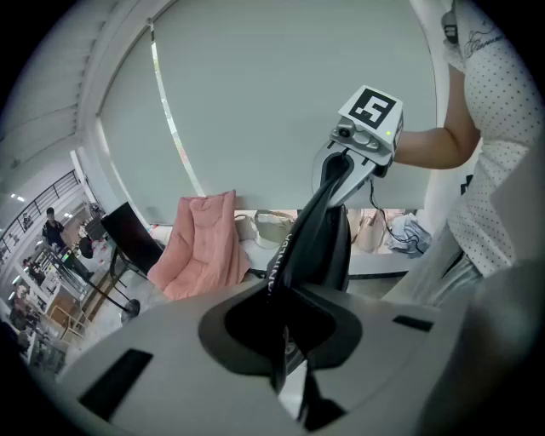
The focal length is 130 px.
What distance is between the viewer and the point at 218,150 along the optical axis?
799mm

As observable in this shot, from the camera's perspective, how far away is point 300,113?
585 millimetres

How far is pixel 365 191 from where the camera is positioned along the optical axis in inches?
28.66

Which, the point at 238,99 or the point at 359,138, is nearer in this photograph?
the point at 359,138

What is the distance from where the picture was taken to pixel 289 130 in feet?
2.14

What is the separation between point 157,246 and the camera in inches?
53.60

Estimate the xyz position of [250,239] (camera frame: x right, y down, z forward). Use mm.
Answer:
(-202, 200, 1088)

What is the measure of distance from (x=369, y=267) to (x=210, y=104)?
159.0 cm

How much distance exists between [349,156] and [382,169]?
57mm

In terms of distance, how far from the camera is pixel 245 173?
2.850 ft

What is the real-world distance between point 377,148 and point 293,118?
643 mm

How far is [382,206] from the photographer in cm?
74.5

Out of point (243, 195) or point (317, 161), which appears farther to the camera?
point (243, 195)

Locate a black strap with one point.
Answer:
(306,242)

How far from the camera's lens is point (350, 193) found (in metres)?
0.17

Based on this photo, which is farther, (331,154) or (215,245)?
(215,245)

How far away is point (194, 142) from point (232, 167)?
1.169 ft

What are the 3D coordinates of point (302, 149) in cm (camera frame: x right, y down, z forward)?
(16.9, -39.8, 70.0)
